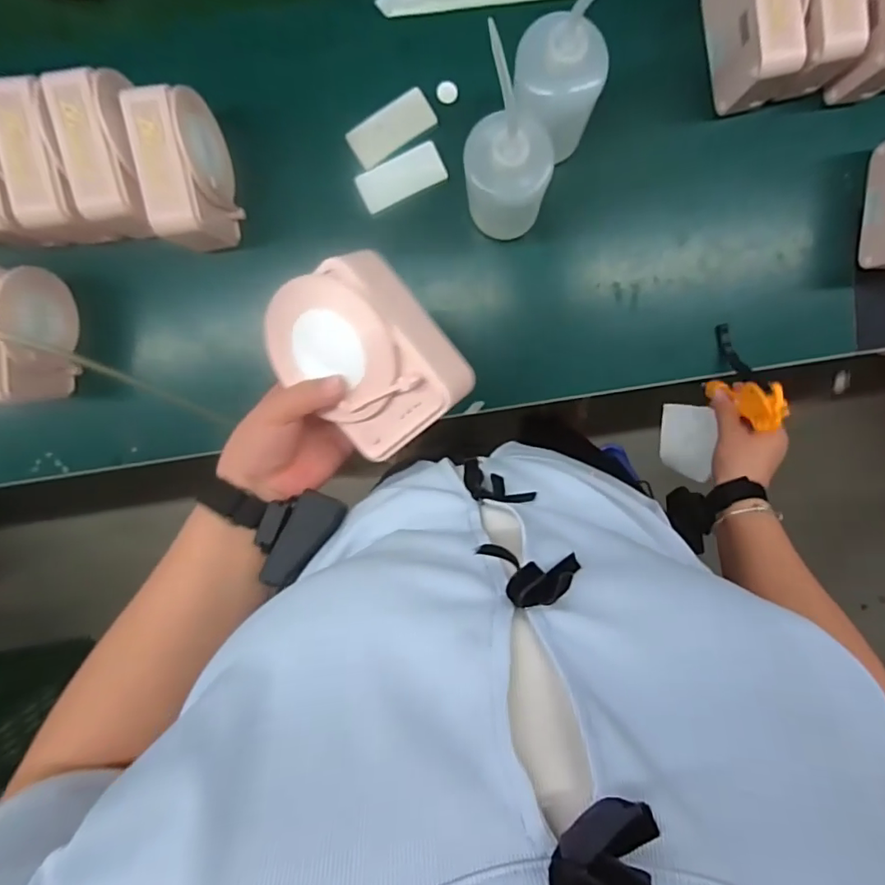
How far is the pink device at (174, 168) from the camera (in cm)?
52.8
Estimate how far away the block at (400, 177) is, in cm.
57.0
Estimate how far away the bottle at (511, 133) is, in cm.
47.1
